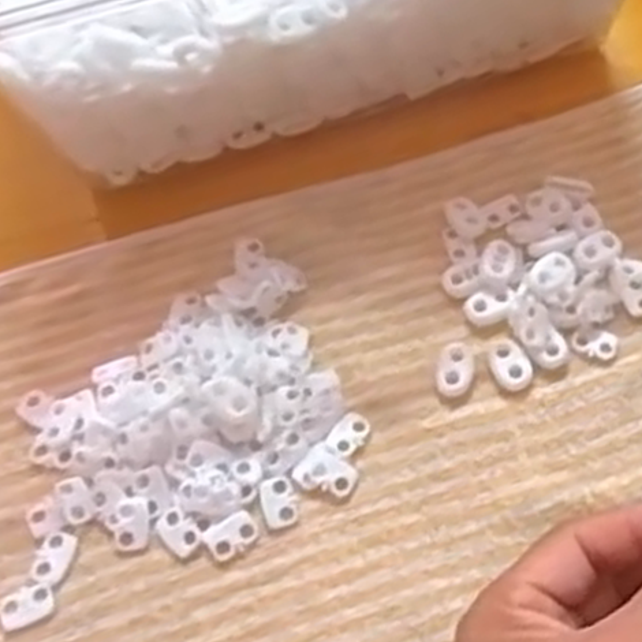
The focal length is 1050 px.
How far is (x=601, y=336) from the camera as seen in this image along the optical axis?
427mm

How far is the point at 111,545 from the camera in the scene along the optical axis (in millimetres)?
416

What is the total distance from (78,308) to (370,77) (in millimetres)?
157

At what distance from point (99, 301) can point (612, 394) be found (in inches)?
8.52

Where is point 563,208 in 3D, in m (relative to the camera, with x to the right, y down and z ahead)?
(0.105, -0.049, 0.444)

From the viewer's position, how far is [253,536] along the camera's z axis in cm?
41.1

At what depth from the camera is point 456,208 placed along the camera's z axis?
458 mm

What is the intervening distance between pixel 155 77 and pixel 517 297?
169mm

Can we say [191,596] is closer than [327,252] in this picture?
Yes

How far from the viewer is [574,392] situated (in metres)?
0.420

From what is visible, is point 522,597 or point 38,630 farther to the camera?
point 38,630

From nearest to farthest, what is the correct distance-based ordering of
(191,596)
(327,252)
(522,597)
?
(522,597), (191,596), (327,252)

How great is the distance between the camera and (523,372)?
1.380 feet

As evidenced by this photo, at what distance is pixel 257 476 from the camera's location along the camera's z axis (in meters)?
0.417

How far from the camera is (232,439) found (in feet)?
1.383

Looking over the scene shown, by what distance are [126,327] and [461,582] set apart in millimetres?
171

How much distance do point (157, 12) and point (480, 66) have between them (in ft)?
0.485

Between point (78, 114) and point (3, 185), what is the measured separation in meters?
0.102

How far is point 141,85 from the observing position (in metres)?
0.413

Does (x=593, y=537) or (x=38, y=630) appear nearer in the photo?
(x=593, y=537)

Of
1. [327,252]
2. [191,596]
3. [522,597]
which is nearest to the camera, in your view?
[522,597]

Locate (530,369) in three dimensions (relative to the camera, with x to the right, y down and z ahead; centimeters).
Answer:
(8.4, 1.9, 42.1)

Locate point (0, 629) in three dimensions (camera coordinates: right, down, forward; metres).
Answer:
(-0.110, 0.107, 0.409)
